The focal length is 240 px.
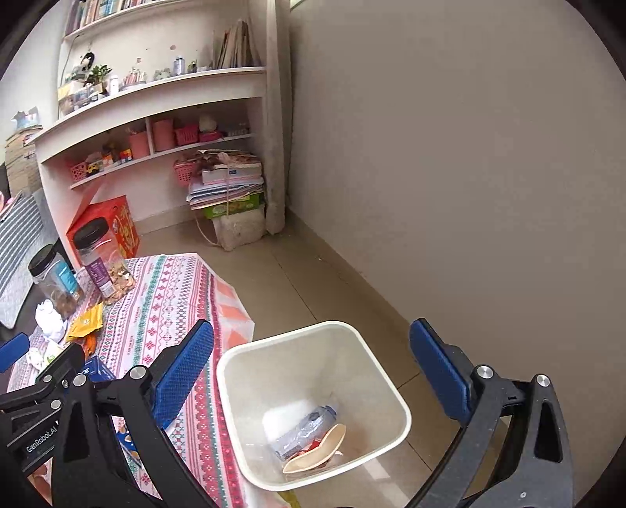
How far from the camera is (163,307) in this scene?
381 mm

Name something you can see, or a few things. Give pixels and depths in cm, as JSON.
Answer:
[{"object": "crushed plastic bottle", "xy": [307, 430], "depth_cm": 40.3}, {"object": "white trash bin", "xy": [387, 391], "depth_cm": 28.3}, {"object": "cream wrapper", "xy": [317, 453], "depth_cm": 32.6}]

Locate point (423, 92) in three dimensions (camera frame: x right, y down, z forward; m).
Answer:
(0.225, -0.334, 0.370)

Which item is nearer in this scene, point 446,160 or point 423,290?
point 446,160

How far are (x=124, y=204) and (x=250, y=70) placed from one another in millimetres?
864

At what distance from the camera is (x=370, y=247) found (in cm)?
68.1

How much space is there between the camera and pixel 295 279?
2.848ft

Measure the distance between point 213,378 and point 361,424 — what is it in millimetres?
278

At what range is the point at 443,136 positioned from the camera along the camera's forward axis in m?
0.375

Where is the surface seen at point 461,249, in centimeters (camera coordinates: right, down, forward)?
(29.2, -1.2, 41.0)

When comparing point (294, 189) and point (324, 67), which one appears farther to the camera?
point (294, 189)

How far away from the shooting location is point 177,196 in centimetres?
116.2

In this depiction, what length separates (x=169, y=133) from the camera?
0.864 m

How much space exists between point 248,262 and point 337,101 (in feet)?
2.227

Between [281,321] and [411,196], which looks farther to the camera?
[281,321]

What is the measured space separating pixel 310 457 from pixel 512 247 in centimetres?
51.4

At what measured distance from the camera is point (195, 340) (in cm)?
8.7

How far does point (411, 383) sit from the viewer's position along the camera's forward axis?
0.525m
